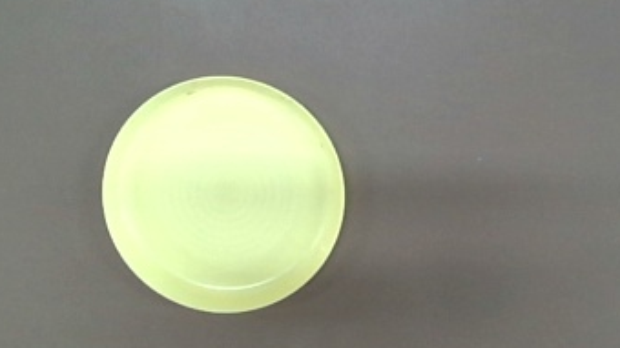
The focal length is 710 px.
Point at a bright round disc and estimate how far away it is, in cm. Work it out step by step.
Location: (221, 181)
Edge pixels: (103, 194), (343, 194)
Size in pixels = 343 - 103 = 240 px
True size: about 18.6 cm
Depth = focal length * true size / size in pixels = 710 * 18.6 / 240 = 55.0 cm
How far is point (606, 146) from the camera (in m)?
0.556
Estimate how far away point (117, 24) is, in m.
0.538
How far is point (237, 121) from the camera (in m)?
0.547
